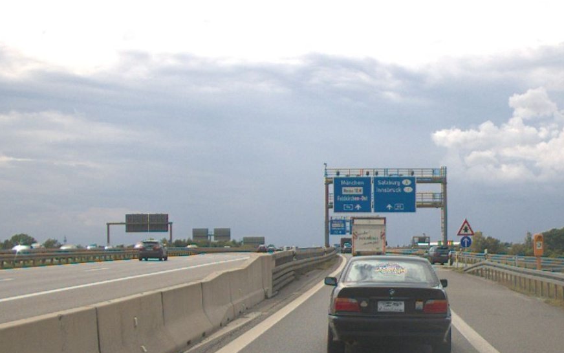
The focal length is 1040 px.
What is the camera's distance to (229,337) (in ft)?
56.2

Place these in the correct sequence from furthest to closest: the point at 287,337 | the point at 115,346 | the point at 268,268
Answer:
the point at 268,268, the point at 287,337, the point at 115,346

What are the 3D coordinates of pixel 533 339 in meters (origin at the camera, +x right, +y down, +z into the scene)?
(4.12, 2.55, 16.74)

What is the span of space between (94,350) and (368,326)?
3350 millimetres

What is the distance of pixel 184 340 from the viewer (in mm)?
15318

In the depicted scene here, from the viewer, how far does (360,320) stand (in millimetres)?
12571

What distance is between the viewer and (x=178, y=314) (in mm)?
15710

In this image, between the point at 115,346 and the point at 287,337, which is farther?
the point at 287,337

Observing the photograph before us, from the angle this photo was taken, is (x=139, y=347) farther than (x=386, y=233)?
No

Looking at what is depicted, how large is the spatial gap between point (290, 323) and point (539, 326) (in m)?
4.83

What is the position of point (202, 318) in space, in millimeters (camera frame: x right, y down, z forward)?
(-1332, 2266, 17624)

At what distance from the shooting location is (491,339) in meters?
16.9

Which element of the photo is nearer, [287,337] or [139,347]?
[139,347]

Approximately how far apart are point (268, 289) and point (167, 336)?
14.5 meters

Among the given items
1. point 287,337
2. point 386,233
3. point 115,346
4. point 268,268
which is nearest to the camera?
point 115,346

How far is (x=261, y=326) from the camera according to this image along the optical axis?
63.6 ft

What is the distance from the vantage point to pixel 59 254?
67.4 meters

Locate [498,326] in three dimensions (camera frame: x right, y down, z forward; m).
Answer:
(4.16, 2.74, 19.75)

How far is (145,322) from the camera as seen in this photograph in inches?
528

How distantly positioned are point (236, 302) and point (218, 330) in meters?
3.65

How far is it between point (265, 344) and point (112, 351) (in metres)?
4.61

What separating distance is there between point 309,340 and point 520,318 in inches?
258

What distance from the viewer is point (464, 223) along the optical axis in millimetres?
67415
